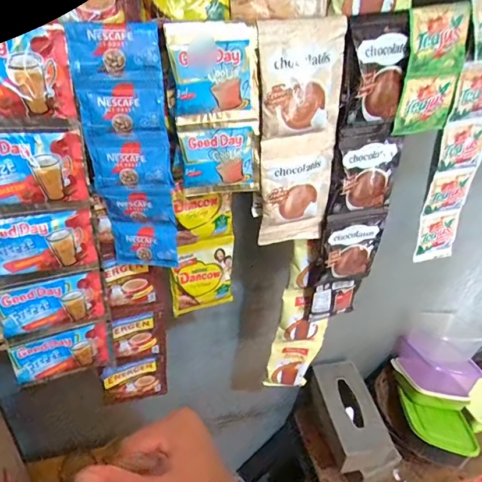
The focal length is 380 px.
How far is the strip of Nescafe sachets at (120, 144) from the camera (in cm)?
39.7
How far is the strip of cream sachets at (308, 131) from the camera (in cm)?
44.4
